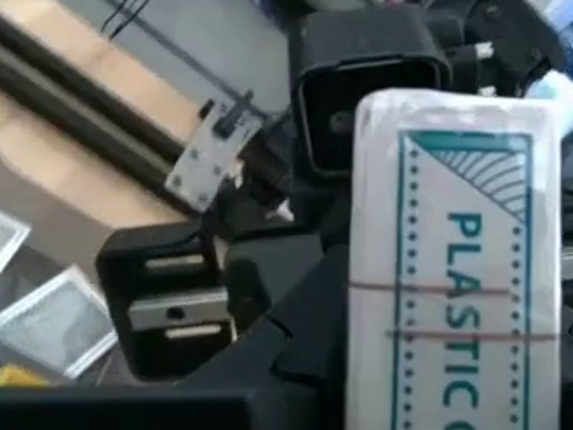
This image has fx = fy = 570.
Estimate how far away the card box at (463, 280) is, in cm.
6.5
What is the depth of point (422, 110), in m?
0.065
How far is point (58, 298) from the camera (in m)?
0.404
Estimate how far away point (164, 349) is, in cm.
18.5
